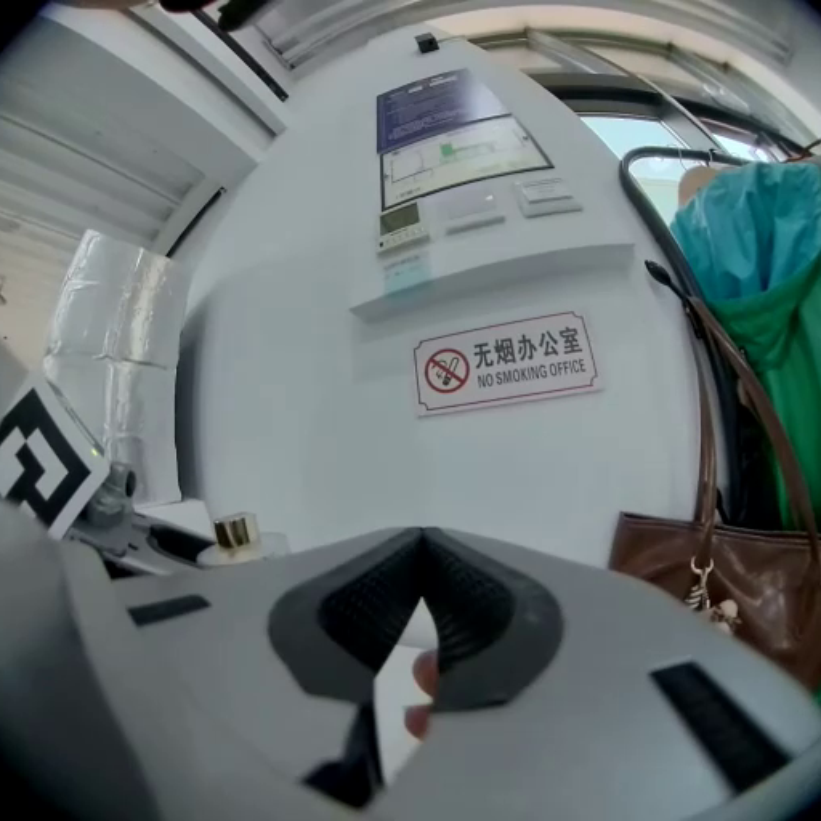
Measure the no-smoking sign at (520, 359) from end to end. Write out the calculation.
True span ≈ 24.6 cm
Opposite edges: (416, 376), (591, 349)
Span in the image = √((591 − 416)² + (376 − 349)²) = 177 px
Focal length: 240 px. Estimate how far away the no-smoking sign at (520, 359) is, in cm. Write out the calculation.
Depth = focal length × true span / span in the image = 240 × 24.6 / 177 = 33.4 cm
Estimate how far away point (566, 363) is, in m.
0.285
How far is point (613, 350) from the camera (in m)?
0.264
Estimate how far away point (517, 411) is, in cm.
30.3
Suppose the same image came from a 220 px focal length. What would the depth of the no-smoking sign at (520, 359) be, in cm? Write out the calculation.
Depth = focal length × true span / span in the image = 220 × 24.6 / 177 = 30.6 cm
